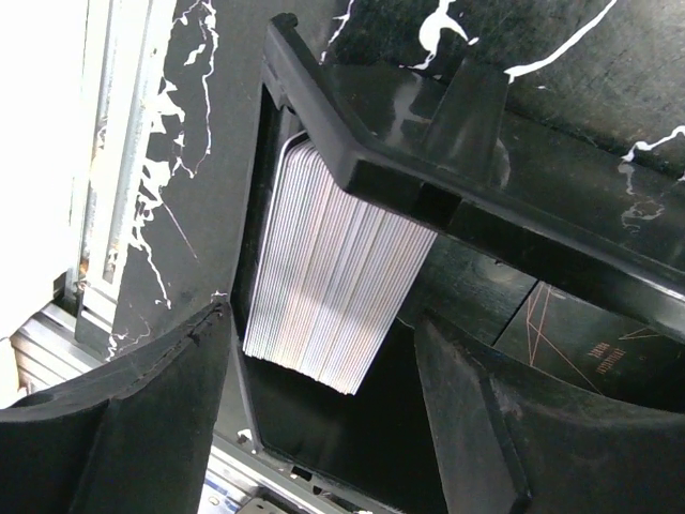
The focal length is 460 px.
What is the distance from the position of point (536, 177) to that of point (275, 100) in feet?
0.206

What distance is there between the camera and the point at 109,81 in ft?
0.789

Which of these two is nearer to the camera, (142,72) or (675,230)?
(675,230)

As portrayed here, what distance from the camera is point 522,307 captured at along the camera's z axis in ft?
0.581

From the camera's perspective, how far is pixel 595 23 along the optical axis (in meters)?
0.121

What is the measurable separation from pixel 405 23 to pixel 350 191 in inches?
3.11

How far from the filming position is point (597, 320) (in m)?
0.169

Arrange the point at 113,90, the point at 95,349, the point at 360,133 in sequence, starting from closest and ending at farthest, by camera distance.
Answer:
the point at 360,133 → the point at 113,90 → the point at 95,349

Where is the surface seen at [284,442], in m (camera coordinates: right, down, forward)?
(-0.019, 0.061, 0.151)

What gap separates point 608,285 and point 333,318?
75 mm

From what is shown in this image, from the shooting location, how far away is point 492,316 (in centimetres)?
18.4

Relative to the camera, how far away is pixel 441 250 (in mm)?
173

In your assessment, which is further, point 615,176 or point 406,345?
point 406,345

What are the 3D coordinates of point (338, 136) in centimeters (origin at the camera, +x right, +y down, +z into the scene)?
(-0.1, -2.1, 8.2)

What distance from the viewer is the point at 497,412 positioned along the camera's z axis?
8.1cm

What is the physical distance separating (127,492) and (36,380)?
407mm

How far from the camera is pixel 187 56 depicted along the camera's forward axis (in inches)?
6.46
